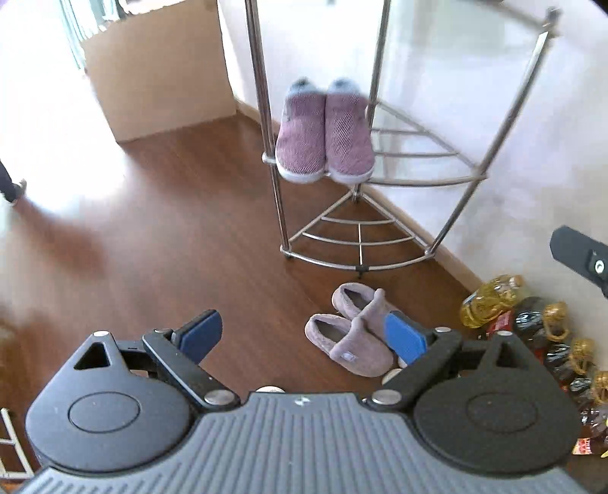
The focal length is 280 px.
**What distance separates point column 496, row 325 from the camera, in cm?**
66.4 centimeters

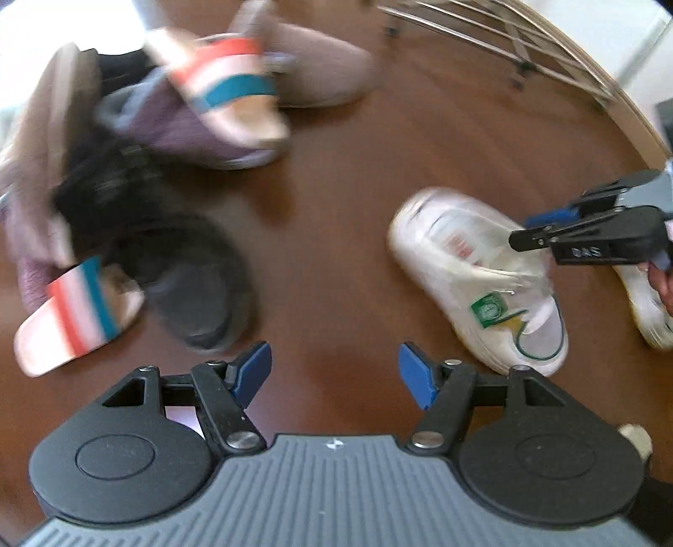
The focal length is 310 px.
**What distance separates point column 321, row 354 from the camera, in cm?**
31.1 centimeters

